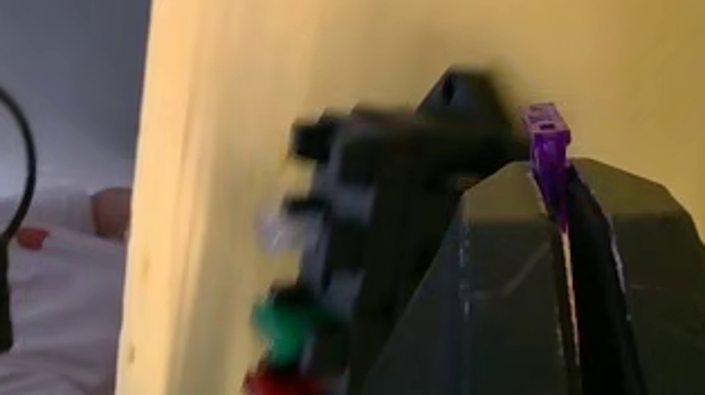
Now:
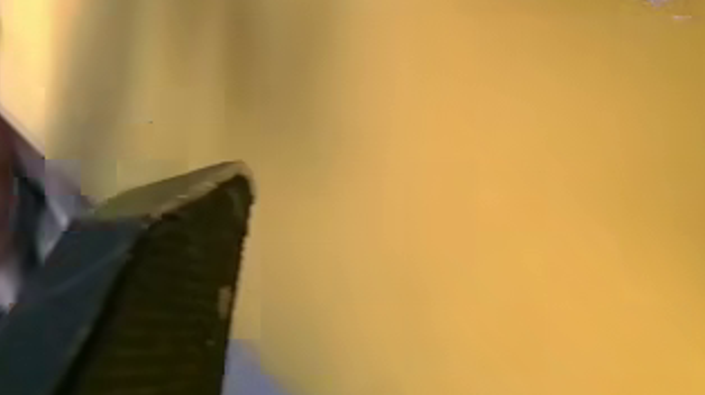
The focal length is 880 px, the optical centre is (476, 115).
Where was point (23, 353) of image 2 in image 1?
on the gripper
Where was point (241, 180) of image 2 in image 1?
on the gripper
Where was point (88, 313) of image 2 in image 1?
on the gripper
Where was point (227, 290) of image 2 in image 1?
on the gripper
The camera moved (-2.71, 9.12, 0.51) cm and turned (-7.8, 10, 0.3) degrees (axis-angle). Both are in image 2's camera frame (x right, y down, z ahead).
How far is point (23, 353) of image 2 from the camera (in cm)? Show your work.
In image 1: it moves with the camera, so can't triangulate
Estimated depth: about 6.1 cm
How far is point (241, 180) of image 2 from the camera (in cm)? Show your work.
In image 1: it moves with the camera, so can't triangulate
Estimated depth: about 10.2 cm
